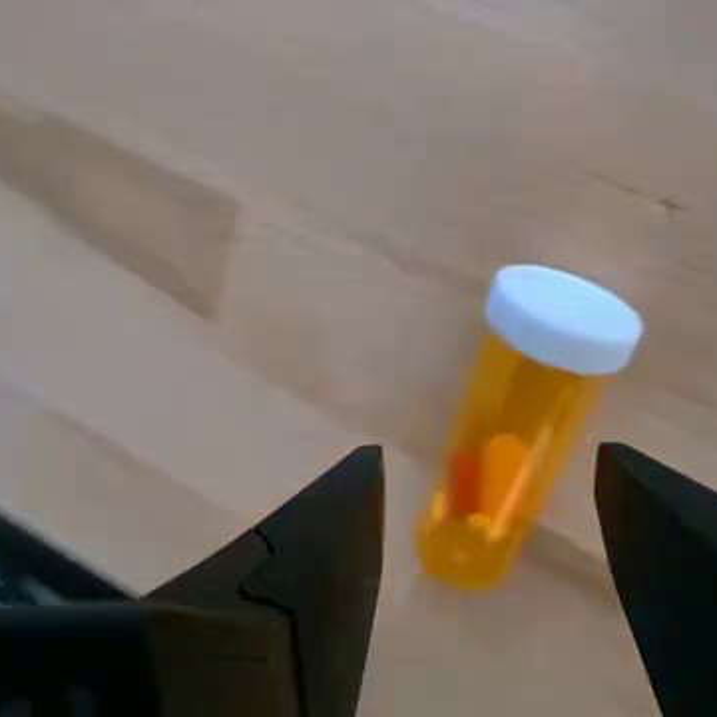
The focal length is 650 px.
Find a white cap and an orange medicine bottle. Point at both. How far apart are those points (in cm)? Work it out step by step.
White cap: pixel (564, 317), depth ~ 11.0 cm
Orange medicine bottle: pixel (516, 433), depth ~ 12.5 cm
Difference across the image ~ 2.2 cm
Depth difference = 12.5 - 11.0 = 1.5 cm
Distance = sqrt(difference across the image**2 + depth difference**2) = sqrt(2.2**2 + 1.5**2) = 2.7 cm
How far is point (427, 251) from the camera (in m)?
0.130
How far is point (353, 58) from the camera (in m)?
0.122
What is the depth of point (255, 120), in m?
0.132
